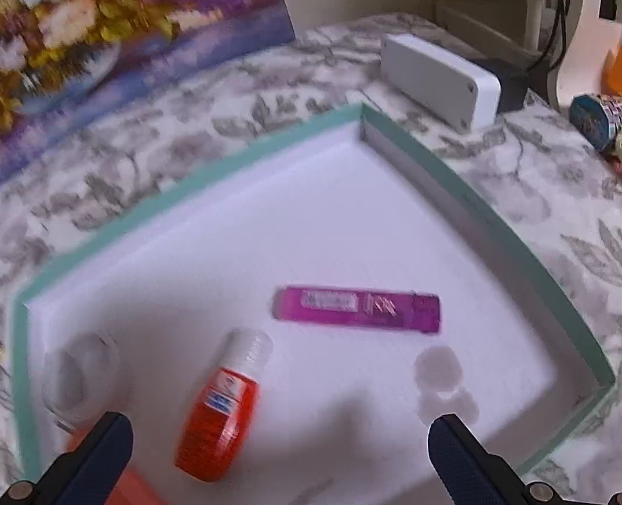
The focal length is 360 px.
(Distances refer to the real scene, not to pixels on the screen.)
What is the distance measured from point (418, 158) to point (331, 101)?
118 mm

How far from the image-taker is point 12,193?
1.108 feet

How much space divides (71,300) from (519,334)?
284mm

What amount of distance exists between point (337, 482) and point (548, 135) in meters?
0.30

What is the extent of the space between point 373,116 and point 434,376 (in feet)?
0.56

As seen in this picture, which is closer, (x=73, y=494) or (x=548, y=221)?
(x=73, y=494)

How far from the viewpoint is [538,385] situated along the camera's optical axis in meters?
0.14

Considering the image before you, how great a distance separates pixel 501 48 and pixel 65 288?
53.1 centimetres

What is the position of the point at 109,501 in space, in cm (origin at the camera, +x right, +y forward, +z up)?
(-9.4, 11.7, -11.4)

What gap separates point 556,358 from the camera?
0.477ft

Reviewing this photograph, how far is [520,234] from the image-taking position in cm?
19.2

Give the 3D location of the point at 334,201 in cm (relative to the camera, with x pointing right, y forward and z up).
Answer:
(1.5, 22.2, 3.2)

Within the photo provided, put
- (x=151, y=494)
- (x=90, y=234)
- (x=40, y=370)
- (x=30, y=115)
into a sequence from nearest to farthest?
1. (x=151, y=494)
2. (x=40, y=370)
3. (x=90, y=234)
4. (x=30, y=115)

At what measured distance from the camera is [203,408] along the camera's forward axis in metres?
0.14

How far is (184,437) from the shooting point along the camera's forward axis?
0.13 meters

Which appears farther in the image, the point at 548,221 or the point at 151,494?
the point at 548,221

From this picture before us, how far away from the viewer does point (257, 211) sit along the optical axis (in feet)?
0.74

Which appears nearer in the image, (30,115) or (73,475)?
(73,475)

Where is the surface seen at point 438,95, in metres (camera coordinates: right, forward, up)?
(0.102, 0.253, 0.127)

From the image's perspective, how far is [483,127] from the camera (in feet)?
0.80

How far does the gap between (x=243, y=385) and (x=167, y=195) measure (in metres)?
0.13

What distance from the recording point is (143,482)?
134 mm

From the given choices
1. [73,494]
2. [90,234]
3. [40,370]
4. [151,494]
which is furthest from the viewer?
[90,234]
